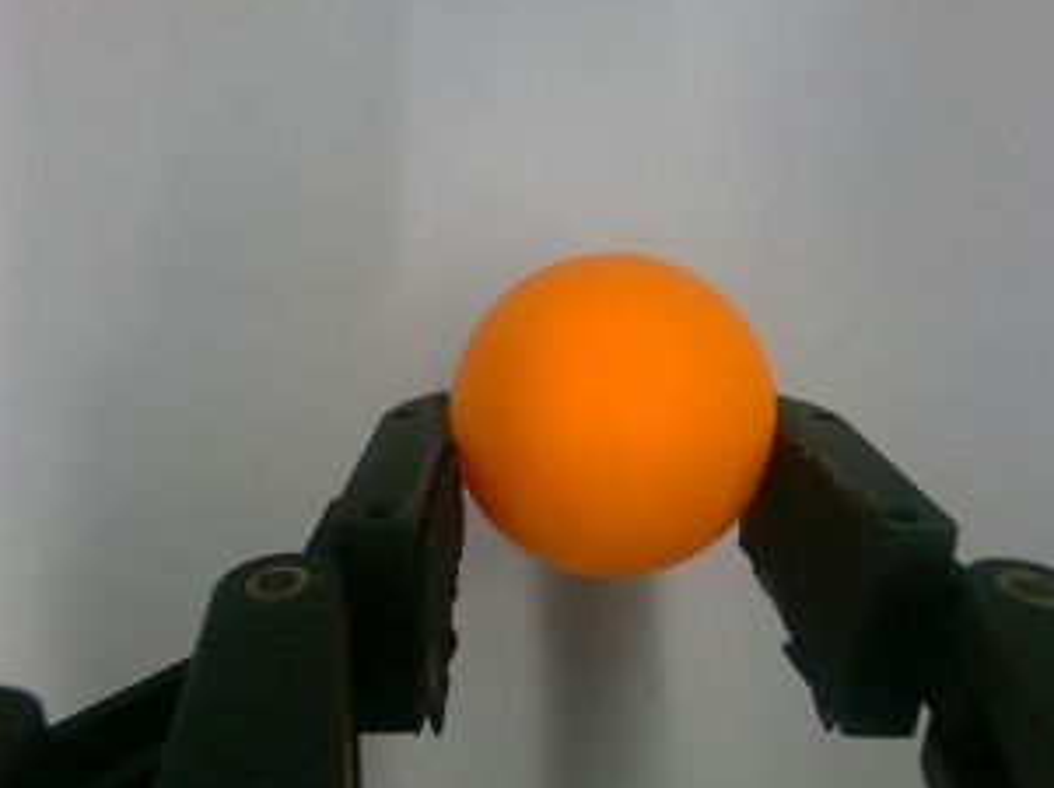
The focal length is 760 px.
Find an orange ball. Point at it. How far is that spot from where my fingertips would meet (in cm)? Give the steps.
Where the fingertips would meet: at (604, 457), depth ≈ 11.4 cm
Orange ball: at (614, 397), depth ≈ 7.5 cm
Ahead = object depth - fingertip depth = 7.5 - 11.4 = -3.9 cm
Right of the fingertips ≈ -0.2 cm
Down from the fingertips ≈ -0.8 cm
Distance = √(ahead² + right² + down²) = √((-3.9)² + (-0.2)² + (-0.8)²) = 4.0 cm
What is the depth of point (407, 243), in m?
0.149
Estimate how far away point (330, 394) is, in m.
0.148
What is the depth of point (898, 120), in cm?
14.9
